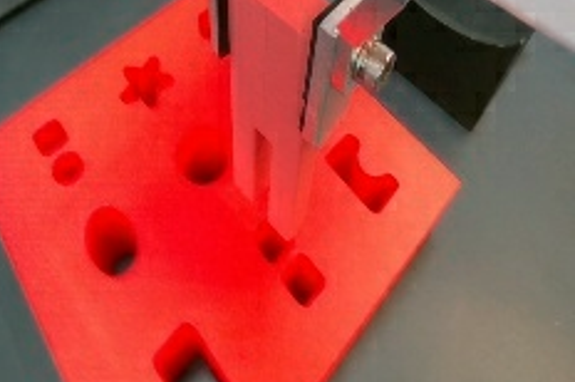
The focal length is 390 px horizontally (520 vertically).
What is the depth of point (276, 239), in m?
0.238
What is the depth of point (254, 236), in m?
0.229
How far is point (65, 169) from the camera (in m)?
0.255
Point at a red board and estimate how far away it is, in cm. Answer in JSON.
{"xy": [105, 281], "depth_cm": 21.4}
